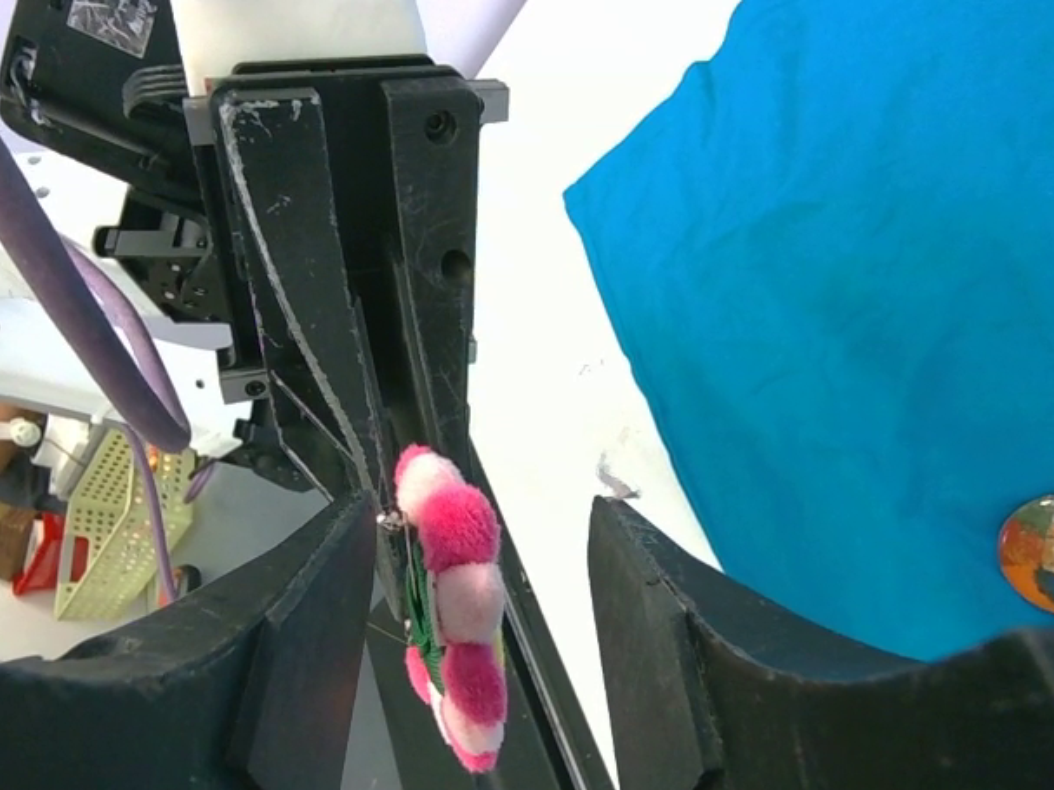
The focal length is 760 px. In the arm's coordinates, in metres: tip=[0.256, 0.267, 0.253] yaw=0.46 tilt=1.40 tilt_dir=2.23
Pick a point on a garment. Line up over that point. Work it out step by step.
Garment: pixel (907, 224)
Spot straight below the gripper: (479, 507)
Offset right in the picture ≈ 0.029 m
Offset up in the picture ≈ 0.184 m
Picture right, in the arm's axes = (cos(yaw), sin(yaw)) = (cos(0.46), sin(0.46)) = (0.896, 0.444)
Picture up, in the arm's axes = (-sin(yaw), cos(yaw)) = (-0.444, 0.896)
Move = offset right * picture right + offset up * picture up = 0.029 * (0.896, 0.444) + 0.184 * (-0.444, 0.896) = (-0.056, 0.178) m
Target = tip + move = (0.256, 0.267) + (-0.056, 0.178) = (0.200, 0.445) m
Distance to move = sqrt((-0.056)^2 + 0.178^2) = 0.187 m
Lined up already (within 0.02 m)? 0.187 >= 0.02, so no
